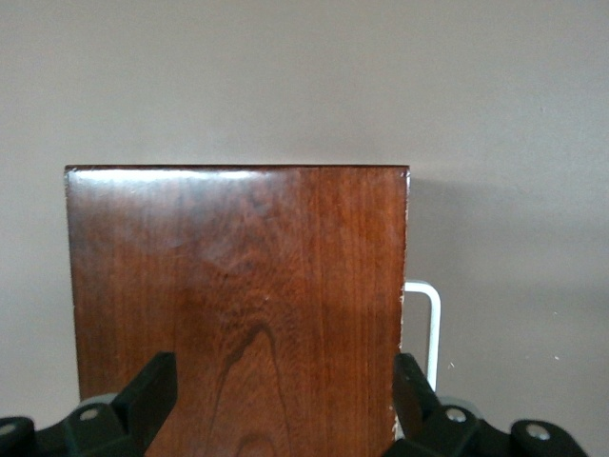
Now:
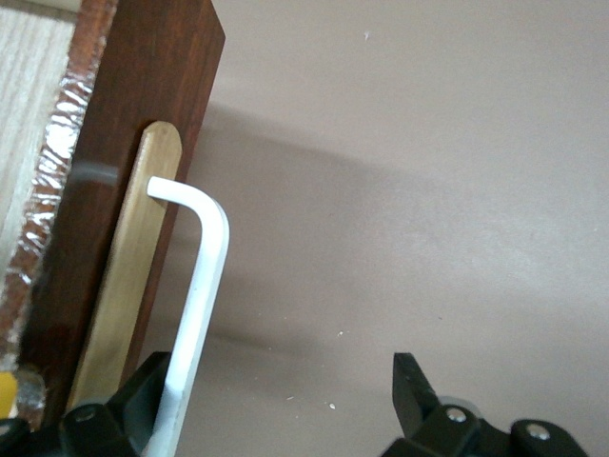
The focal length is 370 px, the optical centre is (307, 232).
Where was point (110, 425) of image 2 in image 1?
on the gripper
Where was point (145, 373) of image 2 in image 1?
on the gripper
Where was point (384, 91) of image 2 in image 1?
[562, 147]
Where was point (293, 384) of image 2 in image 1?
[527, 347]
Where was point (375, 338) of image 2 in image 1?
[579, 312]
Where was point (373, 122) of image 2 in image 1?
[556, 171]
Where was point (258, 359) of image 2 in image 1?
[501, 337]
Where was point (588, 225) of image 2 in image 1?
out of view
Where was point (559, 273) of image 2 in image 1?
out of view
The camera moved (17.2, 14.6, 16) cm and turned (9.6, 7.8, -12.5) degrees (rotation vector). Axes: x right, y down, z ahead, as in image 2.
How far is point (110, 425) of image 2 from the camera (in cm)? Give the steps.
Same point in image 1: it moves with the camera, so can't triangulate
Estimated depth ≈ 10.1 cm
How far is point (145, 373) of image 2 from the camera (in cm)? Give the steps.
Same point in image 1: it moves with the camera, so can't triangulate
Estimated depth ≈ 13.0 cm
